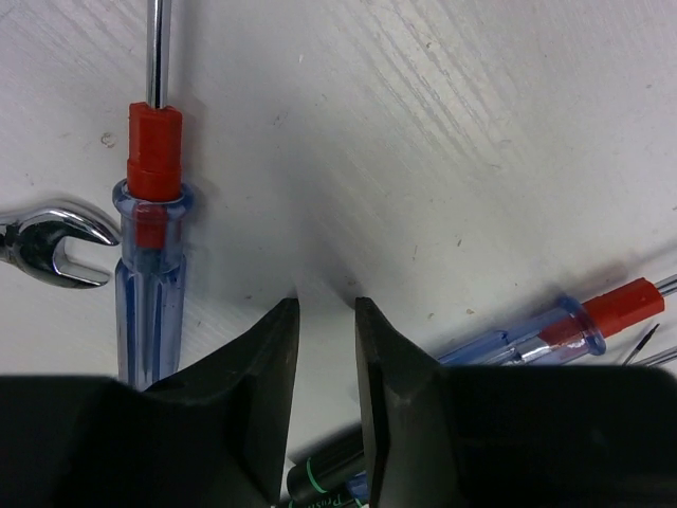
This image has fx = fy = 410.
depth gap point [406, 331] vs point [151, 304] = 4.0 cm
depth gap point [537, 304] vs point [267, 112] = 5.4 cm
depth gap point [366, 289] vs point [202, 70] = 4.6 cm
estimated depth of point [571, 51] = 11.7 cm
